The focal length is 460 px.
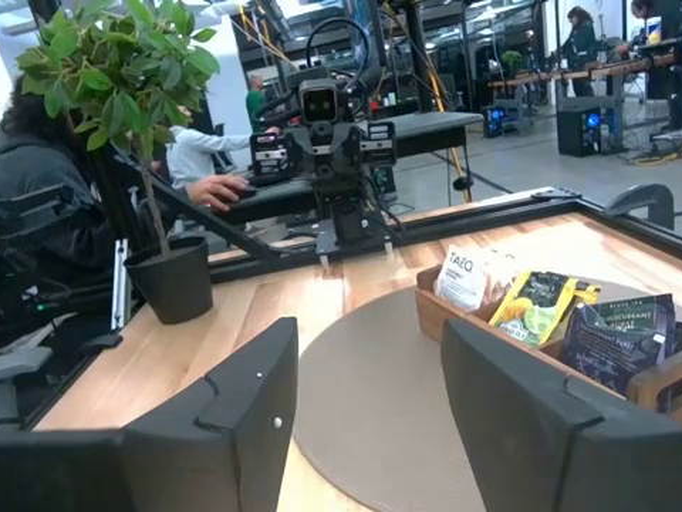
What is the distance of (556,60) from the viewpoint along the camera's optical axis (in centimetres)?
482.3

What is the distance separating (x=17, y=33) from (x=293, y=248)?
518.6 cm

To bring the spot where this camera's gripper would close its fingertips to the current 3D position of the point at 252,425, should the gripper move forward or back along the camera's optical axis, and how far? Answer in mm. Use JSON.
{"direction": "back", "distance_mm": 45}

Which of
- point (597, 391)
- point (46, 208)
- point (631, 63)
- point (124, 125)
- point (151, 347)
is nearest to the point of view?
point (597, 391)

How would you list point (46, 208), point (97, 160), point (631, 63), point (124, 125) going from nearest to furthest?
point (124, 125) < point (97, 160) < point (46, 208) < point (631, 63)

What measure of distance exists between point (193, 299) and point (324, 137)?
0.946 ft

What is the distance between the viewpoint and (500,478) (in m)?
0.079

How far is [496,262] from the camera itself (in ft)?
1.402

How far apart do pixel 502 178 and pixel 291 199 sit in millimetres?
3882

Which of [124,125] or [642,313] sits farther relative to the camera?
[124,125]

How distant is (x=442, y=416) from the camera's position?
1.187ft

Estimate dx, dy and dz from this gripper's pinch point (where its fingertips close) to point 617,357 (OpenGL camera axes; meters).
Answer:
(0.169, -0.046, -0.189)

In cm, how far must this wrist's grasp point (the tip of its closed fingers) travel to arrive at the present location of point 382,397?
31.0

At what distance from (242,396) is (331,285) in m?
0.601

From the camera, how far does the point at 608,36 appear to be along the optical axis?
15.128 ft

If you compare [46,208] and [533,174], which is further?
[533,174]

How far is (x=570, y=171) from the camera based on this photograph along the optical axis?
14.305 ft

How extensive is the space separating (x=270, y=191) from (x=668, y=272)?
2.790 feet

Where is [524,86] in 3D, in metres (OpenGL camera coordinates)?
(2.063, 1.906, -5.204)

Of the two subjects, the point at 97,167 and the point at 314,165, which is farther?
the point at 97,167

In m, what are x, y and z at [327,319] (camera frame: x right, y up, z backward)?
(-0.017, -0.077, -0.564)

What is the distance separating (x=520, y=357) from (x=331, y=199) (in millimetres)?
675

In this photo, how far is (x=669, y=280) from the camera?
487mm

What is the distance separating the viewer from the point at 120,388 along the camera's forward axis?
50.4cm

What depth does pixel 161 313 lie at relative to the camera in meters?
0.644

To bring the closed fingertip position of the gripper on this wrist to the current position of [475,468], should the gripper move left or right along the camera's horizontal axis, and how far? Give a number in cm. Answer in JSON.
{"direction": "right", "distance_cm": 1.7}

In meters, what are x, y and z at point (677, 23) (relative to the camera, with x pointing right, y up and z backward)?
(2.951, 2.041, -4.086)
